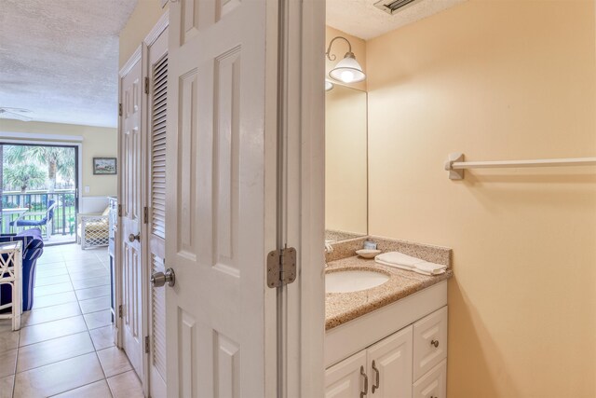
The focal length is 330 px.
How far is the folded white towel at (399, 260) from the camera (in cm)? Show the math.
Edge pixels: (376, 255), (419, 263)
Real size ≈ 25.0 cm
Apparent size = √((419 − 376)² + (263 − 255)²) = 44 px
Distance = focal length × real size ÷ apparent size = 330 × 25.0 ÷ 44 = 187.5 cm
